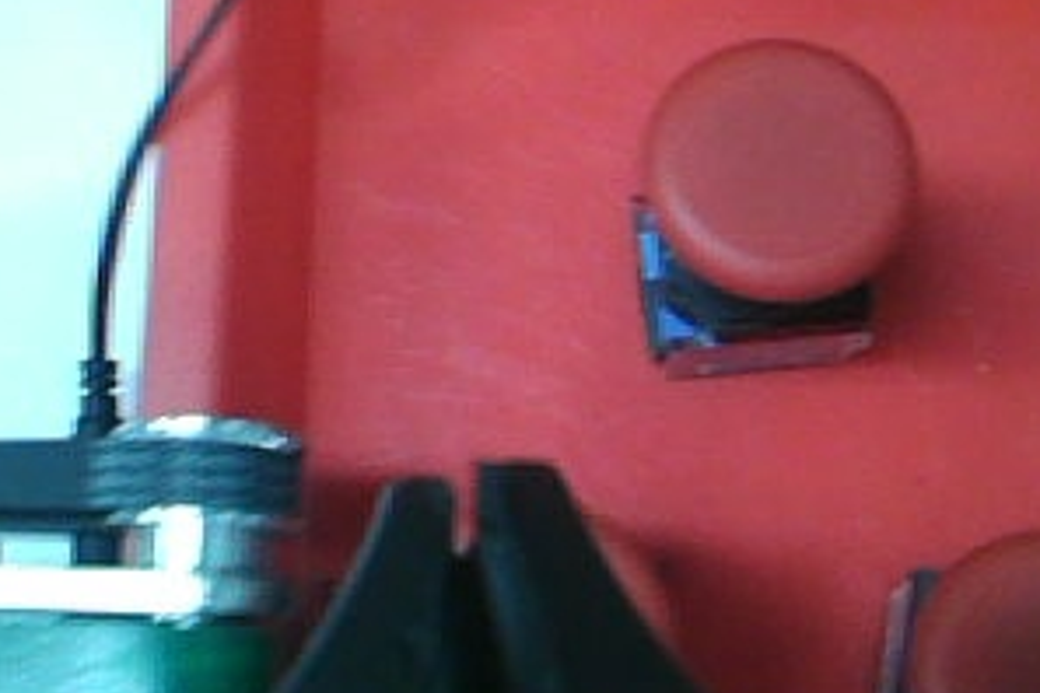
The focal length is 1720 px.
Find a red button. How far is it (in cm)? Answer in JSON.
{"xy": [775, 162], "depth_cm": 23.6}
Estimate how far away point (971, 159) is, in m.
0.310
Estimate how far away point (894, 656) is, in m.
0.260
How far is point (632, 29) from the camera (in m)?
0.324
